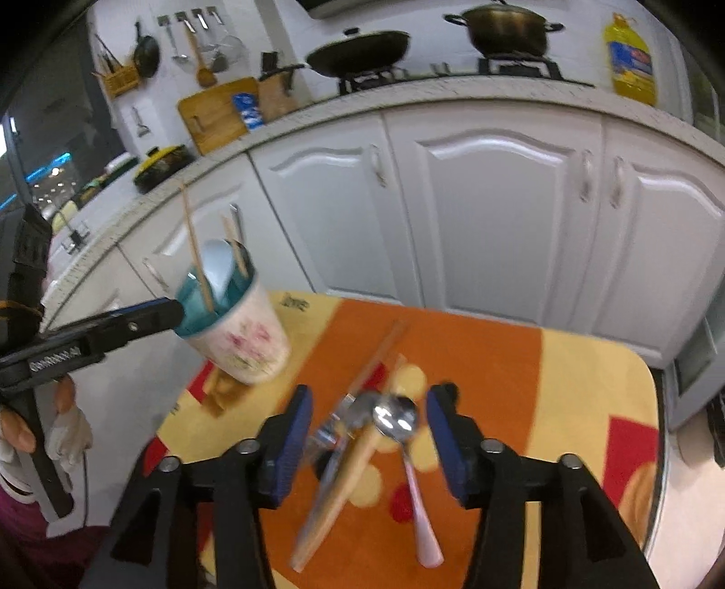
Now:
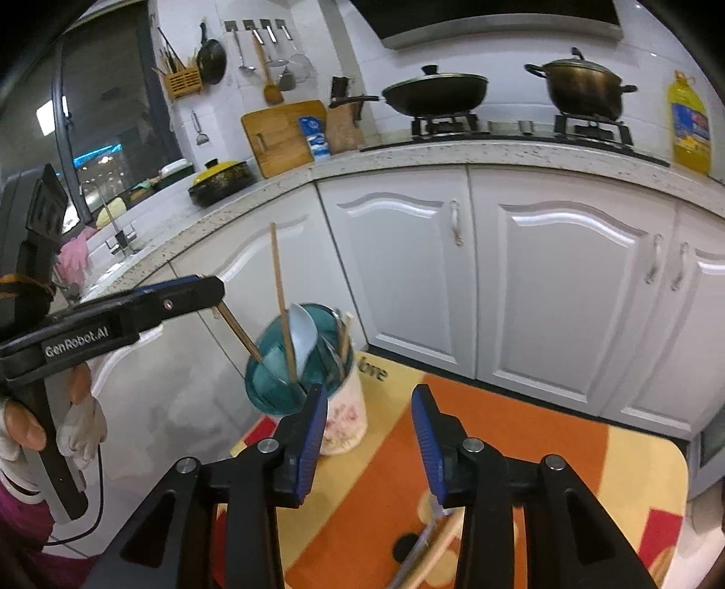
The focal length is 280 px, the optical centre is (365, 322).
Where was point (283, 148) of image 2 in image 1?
[219, 126]
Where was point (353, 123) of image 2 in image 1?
[284, 93]
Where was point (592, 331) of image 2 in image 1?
[533, 255]
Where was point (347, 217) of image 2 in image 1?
[279, 179]
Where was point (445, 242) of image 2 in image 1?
[371, 186]
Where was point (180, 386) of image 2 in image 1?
[141, 362]
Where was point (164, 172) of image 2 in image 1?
[109, 168]
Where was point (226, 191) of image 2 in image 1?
[167, 174]
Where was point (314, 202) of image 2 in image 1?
[248, 169]
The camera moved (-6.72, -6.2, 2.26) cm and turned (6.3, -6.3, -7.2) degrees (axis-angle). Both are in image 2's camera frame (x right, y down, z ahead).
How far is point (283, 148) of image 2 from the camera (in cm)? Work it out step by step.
Same point in image 1: (219, 126)
Lens distortion: too large to triangulate
Depth ≈ 87.3 cm
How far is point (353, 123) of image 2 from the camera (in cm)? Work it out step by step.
Same point in image 1: (284, 93)
Lens distortion: too large to triangulate
Depth ≈ 88.2 cm
